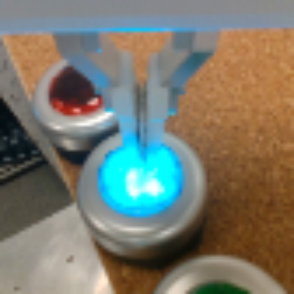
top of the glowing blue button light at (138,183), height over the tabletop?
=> 2.4 in
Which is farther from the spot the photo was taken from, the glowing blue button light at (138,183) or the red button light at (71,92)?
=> the red button light
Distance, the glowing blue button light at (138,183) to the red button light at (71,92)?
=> 3.4 in
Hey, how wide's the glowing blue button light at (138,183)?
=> 1.5 in
